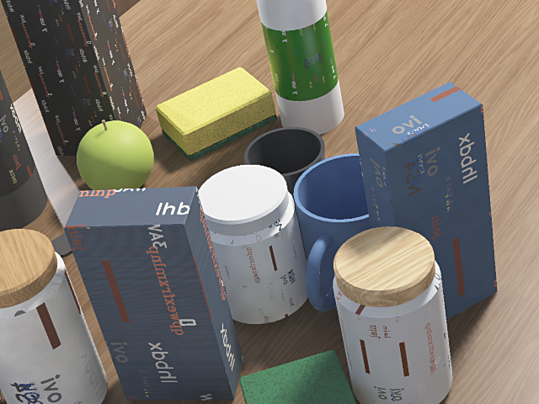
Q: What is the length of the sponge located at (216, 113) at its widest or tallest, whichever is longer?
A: Approx. 0.107 metres
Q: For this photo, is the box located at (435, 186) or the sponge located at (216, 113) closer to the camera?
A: The box
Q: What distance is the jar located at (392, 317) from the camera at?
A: Approx. 0.775 metres
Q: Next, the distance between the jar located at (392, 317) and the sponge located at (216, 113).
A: Approx. 0.400 metres
